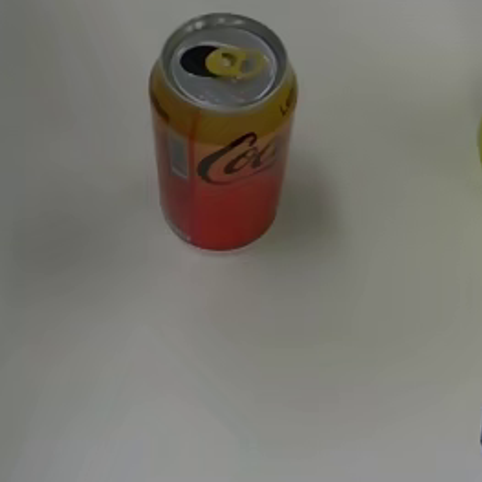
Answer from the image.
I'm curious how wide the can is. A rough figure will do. 60 millimetres
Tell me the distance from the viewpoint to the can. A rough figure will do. 300 millimetres
